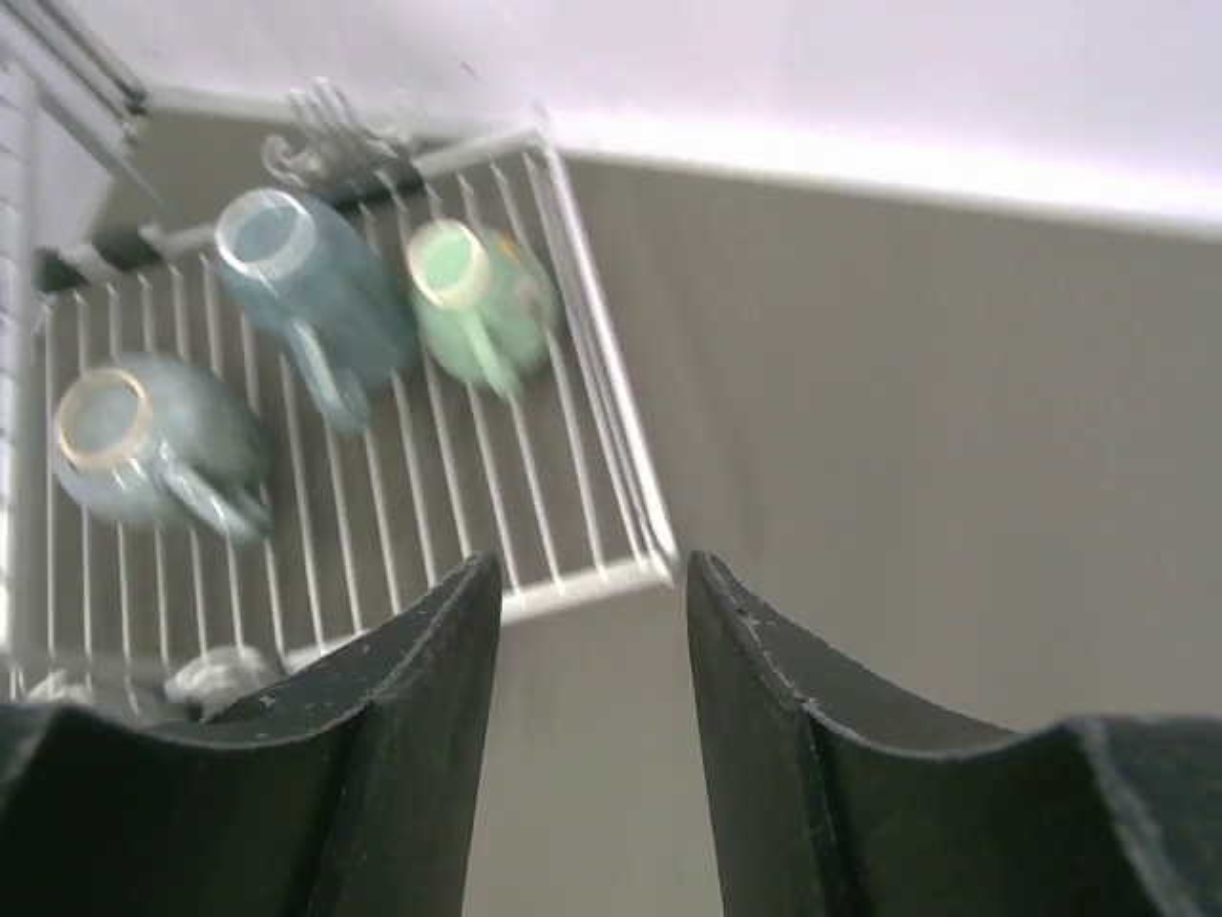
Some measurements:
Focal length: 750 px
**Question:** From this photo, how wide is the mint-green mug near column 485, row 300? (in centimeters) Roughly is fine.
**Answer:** 9 centimeters

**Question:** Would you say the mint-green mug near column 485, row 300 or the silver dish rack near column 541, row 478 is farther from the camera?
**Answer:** the silver dish rack

